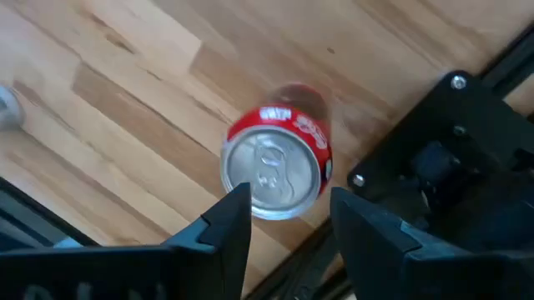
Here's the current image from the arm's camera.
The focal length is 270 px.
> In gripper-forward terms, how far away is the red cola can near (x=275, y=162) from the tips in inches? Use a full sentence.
In the gripper's forward direction, the gap from the tips to the red cola can near (x=275, y=162) measures 1.3 in.
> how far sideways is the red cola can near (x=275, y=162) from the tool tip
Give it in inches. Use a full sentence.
With respect to the gripper tips, the lateral displacement of the red cola can near (x=275, y=162) is 0.4 in to the left.
